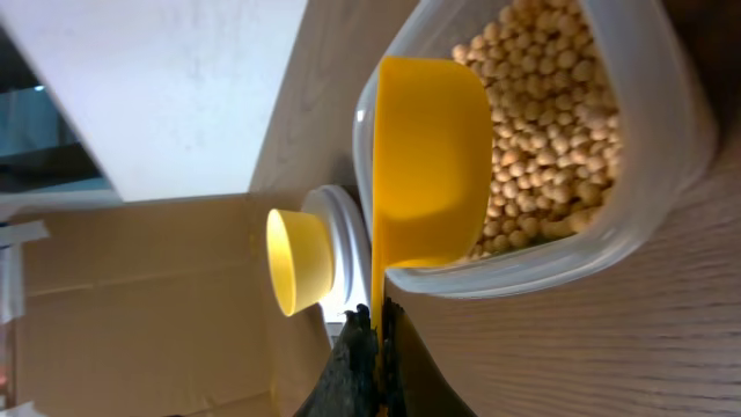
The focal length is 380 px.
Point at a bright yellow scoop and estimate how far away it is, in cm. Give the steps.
Position in the image: (433, 122)
Endpoints: (373, 198), (487, 201)
Size in the image = sqrt((487 - 373)**2 + (201 - 198)**2) = 114 px
Physical size ~ 3.2 cm
Depth = focal length * physical size / size in the image = 380 * 3.2 / 114 = 10.7 cm
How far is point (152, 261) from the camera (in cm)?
108.1
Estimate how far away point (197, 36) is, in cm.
53.2
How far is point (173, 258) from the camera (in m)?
1.10
